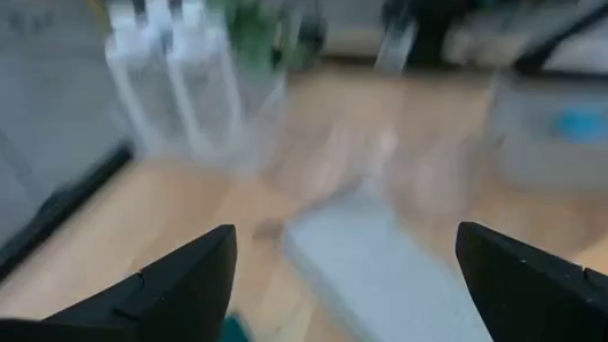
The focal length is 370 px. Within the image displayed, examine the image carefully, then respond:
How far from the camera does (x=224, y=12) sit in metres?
0.59

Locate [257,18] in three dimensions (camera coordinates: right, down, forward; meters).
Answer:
(-0.076, -0.247, 0.601)

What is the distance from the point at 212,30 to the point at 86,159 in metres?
1.90

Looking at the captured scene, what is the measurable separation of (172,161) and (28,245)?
0.18 meters

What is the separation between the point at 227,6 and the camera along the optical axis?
0.59 meters

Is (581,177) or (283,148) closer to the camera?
(581,177)

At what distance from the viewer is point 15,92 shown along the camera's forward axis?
8.840 ft

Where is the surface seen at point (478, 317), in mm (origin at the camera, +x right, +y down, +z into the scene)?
(134, 113, 282)

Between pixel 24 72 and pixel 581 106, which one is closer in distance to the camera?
pixel 581 106

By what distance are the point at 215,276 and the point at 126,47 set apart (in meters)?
0.40

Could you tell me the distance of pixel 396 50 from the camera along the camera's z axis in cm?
67.0

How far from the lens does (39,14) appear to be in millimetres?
4139

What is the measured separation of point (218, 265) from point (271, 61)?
556mm

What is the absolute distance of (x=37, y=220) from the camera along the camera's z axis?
399 mm

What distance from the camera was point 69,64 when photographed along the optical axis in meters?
3.05

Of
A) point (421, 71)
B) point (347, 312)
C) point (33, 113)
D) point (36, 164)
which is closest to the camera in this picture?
point (347, 312)

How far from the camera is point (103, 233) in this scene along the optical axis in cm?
40.1

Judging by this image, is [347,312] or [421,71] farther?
[421,71]

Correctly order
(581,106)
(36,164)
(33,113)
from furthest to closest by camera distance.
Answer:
(33,113)
(36,164)
(581,106)

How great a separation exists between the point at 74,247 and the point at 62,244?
0.058 ft

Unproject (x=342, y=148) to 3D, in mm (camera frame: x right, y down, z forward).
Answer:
(52, -31, 495)

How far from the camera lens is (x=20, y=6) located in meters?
4.39

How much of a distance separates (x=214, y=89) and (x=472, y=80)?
1.430 feet
